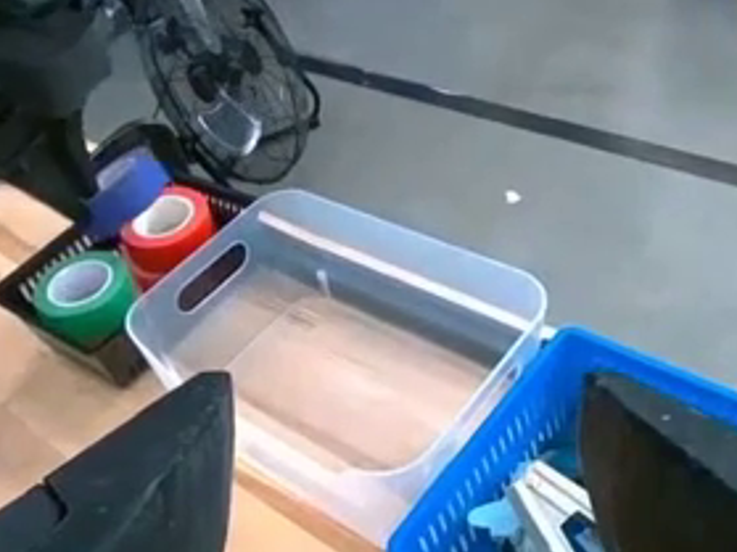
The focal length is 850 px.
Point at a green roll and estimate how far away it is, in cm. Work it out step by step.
Position in the image: (85, 294)
Edge pixels: (47, 328), (127, 268)
Span in the image = sqrt((127 - 47)^2 + (328 - 268)^2) = 100 px
Actual span: about 6.1 cm
Distance from the camera = focal length * actual span / span in the image = 850 * 6.1 / 100 = 51.9 cm
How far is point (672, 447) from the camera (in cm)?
8.2
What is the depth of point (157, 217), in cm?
58.3
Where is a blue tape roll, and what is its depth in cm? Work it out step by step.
Position in the image: (130, 178)
Edge pixels: (87, 219), (154, 162)
Span in the image = sqrt((154 - 87)^2 + (219 - 162)^2) = 88 px
Actual span: about 6.2 cm
Distance from the camera = focal length * actual span / span in the image = 850 * 6.2 / 88 = 59.9 cm
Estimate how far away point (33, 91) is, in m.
0.42
